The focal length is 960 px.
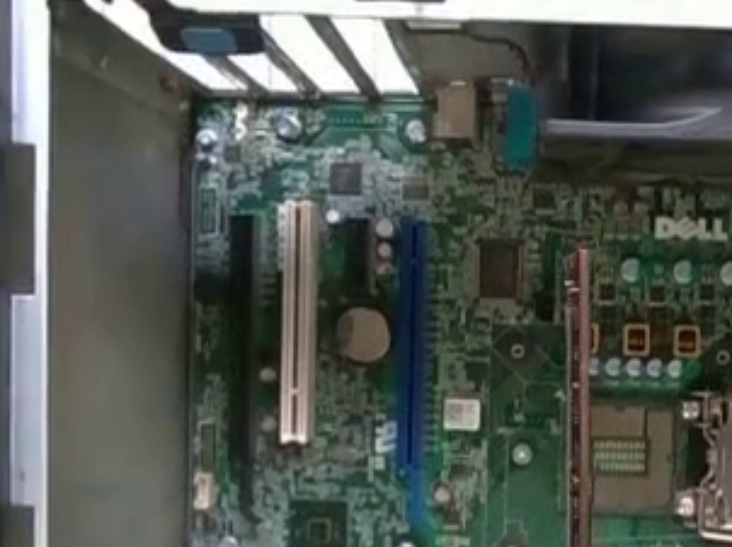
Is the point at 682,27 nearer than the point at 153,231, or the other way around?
the point at 682,27

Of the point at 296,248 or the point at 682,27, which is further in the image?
the point at 296,248

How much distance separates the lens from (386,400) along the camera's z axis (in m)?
0.352

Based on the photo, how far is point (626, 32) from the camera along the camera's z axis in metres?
0.206

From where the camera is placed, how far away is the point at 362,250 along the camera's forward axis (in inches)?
13.87

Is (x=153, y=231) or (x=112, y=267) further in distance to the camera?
(x=153, y=231)

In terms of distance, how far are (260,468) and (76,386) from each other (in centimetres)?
9.4

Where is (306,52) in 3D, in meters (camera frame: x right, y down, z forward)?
(-0.017, -0.065, 0.297)

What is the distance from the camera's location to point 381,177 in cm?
35.5

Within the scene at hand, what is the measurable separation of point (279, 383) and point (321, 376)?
0.049 ft

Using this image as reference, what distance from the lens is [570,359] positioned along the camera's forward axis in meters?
0.336

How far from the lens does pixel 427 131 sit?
0.353m

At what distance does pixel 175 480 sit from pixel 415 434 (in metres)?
0.088

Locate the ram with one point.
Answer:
(582, 444)

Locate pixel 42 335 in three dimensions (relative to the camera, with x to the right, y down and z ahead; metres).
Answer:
(-0.068, 0.014, 0.214)

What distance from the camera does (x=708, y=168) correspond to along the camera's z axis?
0.253m

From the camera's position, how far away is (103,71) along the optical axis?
0.979 feet

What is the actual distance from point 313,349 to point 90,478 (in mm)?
90
